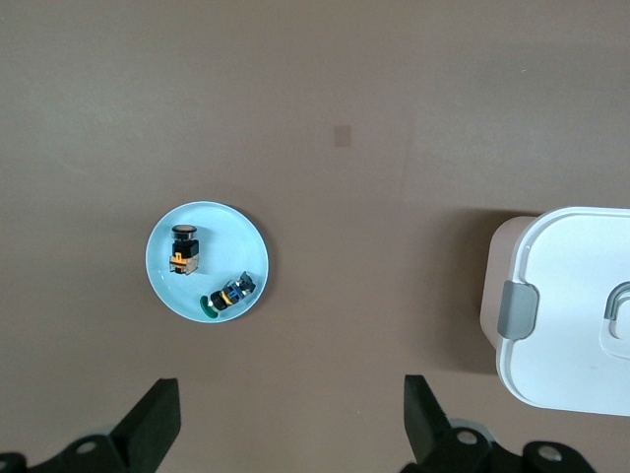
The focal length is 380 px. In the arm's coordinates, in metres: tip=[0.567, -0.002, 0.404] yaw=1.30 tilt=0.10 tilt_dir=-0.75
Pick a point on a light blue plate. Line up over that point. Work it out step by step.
Light blue plate: pixel (232, 248)
Spot straight below the gripper: (323, 234)
Offset right in the picture ≈ -0.138 m
Offset up in the picture ≈ -0.020 m
Picture right, in the arm's axes = (cos(yaw), sin(yaw)) = (cos(1.30), sin(1.30)) = (0.267, 0.964)
Picture up, in the arm's axes = (-sin(yaw), cos(yaw)) = (-0.964, 0.267)
Move = offset right × picture right + offset up × picture up = -0.138 × (0.267, 0.964) + (-0.020) × (-0.964, 0.267) = (-0.018, -0.138) m
Target = tip + move = (0.567, -0.002) + (-0.018, -0.138) = (0.549, -0.140) m
Distance to move = √((-0.018)² + (-0.138)²) = 0.139 m
Lined up before moving (within 0.02 m)? 0.139 ≥ 0.02, so no
